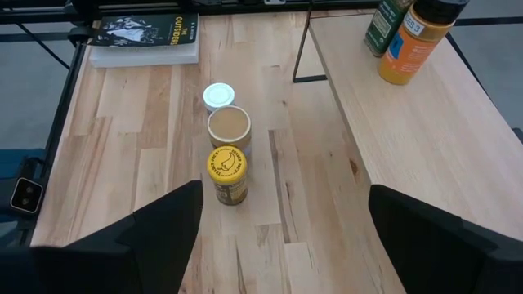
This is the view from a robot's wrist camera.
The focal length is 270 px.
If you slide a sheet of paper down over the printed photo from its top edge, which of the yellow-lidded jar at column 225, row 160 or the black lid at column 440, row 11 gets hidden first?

the black lid

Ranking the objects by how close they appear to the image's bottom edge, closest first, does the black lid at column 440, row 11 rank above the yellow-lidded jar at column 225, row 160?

no

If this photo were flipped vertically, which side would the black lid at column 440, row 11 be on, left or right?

right

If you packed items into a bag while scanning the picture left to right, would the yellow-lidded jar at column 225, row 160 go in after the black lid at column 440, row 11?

no

